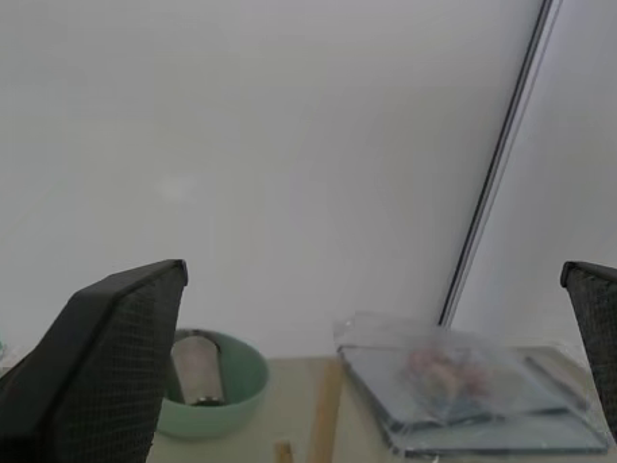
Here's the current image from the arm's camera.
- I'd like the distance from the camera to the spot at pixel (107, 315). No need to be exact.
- 7 centimetres.
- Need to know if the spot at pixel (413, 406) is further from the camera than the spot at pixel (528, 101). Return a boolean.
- False
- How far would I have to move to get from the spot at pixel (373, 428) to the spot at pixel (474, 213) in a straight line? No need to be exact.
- 53 centimetres.
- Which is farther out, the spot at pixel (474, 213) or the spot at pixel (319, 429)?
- The spot at pixel (474, 213).
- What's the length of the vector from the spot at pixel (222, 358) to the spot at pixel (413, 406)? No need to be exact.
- 21 centimetres.
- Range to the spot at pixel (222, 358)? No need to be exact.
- 54 centimetres.
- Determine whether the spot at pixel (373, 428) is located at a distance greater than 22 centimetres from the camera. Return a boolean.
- True
